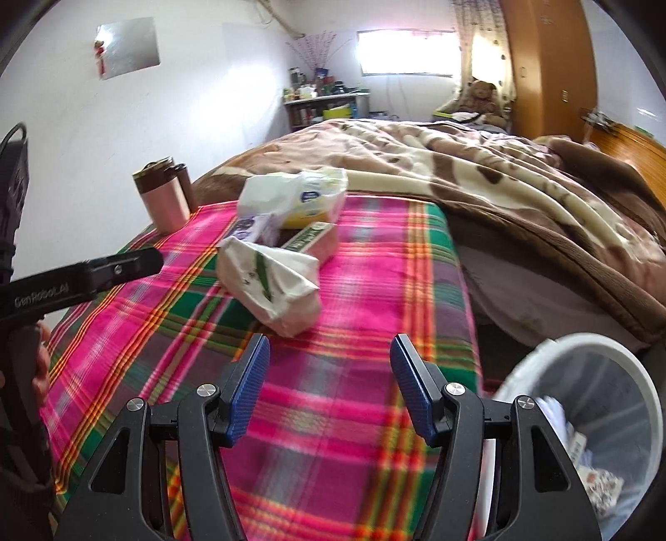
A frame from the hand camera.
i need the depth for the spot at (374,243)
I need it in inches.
11.5in
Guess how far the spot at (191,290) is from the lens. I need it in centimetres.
27.1cm
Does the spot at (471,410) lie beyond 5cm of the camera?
Yes
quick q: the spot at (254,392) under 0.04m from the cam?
No
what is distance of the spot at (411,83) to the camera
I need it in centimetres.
182.8cm
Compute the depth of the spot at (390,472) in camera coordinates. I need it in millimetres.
116mm
